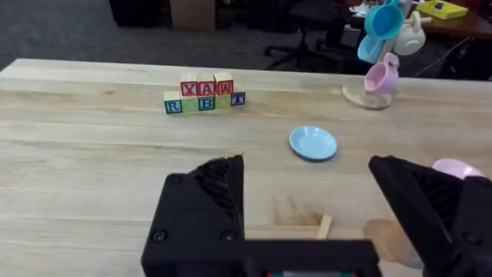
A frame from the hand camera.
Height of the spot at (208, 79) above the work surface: 6.0cm
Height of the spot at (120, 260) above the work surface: 0.0cm
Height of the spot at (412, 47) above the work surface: 11.9cm
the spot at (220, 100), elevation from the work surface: 1.7cm
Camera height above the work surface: 32.0cm
